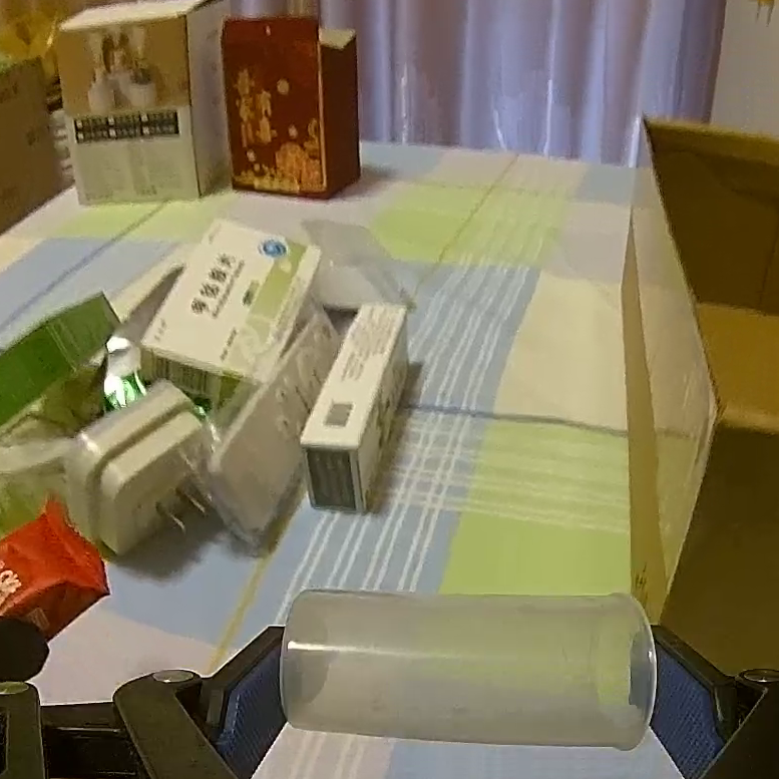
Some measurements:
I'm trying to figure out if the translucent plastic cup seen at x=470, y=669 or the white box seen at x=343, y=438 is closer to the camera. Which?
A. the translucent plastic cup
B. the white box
A.
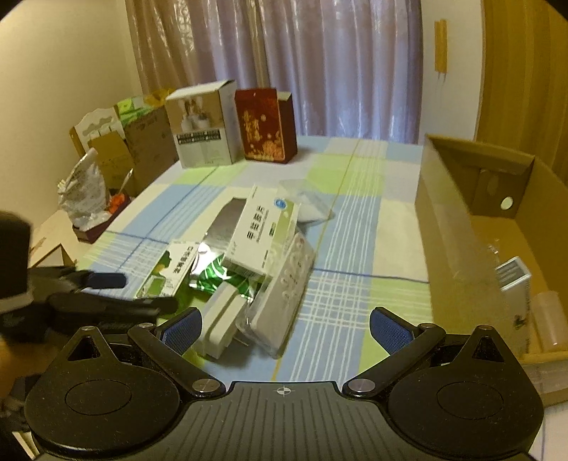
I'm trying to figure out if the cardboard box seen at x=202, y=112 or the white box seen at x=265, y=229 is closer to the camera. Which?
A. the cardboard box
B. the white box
B.
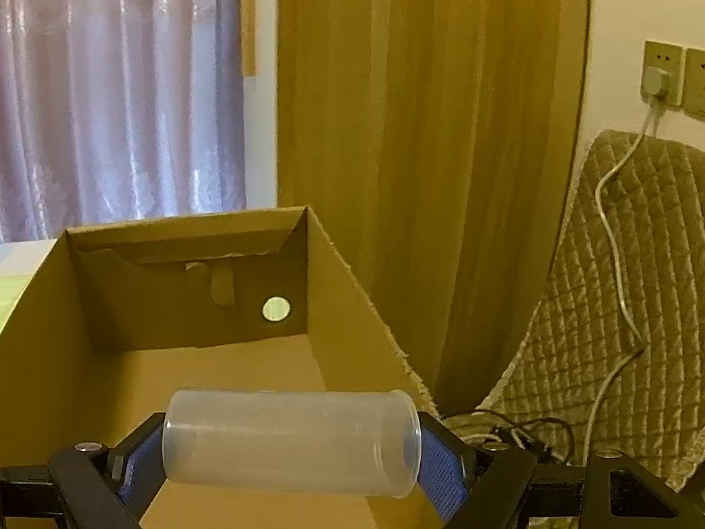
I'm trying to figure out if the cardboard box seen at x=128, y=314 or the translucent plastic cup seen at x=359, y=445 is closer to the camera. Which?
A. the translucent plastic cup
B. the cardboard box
A.
